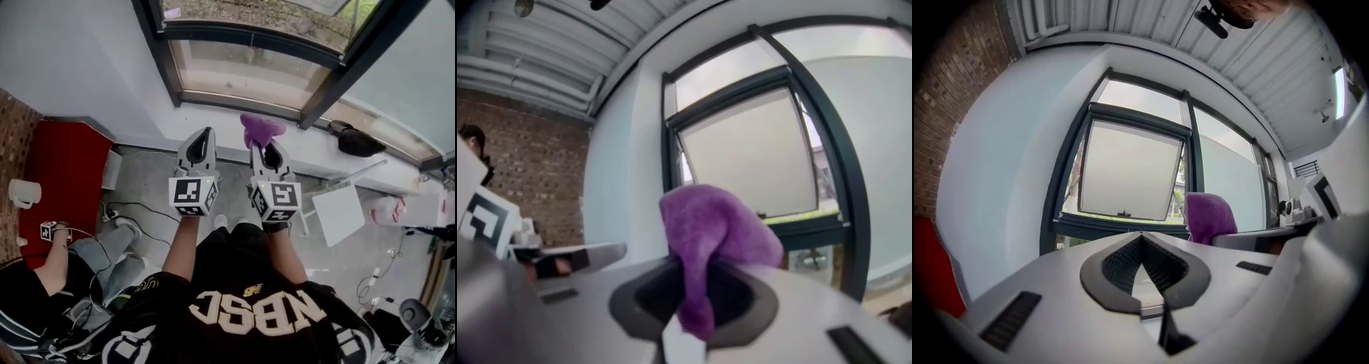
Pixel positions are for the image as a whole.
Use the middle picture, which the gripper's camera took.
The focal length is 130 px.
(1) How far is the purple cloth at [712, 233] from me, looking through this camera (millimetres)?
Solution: 89mm
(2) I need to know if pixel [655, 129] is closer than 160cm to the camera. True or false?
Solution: true
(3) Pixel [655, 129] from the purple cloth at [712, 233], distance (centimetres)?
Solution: 89.2cm
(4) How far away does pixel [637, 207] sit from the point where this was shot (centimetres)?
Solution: 61.1cm
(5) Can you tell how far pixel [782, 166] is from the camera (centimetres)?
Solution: 62.8cm
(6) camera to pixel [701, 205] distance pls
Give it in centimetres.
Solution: 9.7cm
